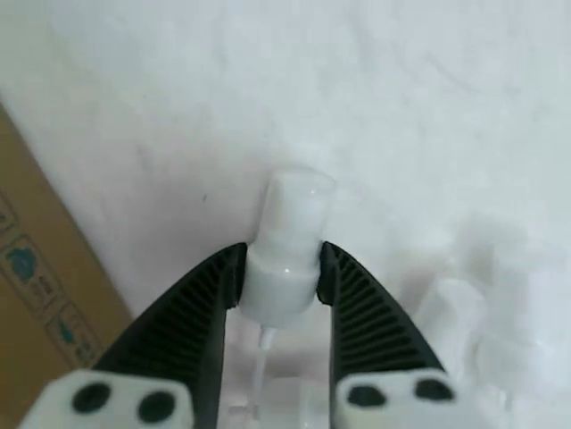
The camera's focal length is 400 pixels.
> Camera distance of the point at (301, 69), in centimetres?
11.7 cm.
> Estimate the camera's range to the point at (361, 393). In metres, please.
0.077 m.
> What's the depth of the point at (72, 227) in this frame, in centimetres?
13.3 cm.
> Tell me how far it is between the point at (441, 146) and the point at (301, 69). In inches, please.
1.9 in.
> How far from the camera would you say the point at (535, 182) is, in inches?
5.0 in.
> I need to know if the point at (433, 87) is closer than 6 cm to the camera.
No.
